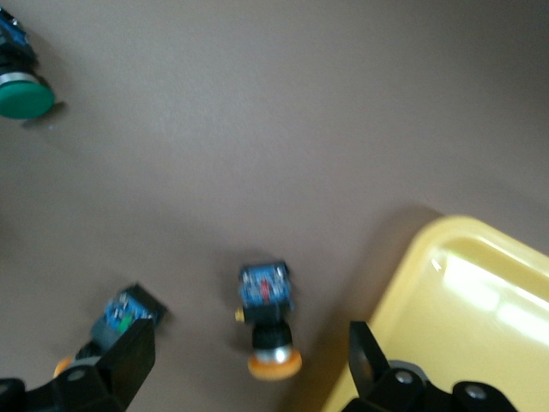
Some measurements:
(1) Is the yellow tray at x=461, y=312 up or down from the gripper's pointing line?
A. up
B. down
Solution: B
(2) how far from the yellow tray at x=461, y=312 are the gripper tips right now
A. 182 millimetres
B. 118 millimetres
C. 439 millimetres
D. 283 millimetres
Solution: A
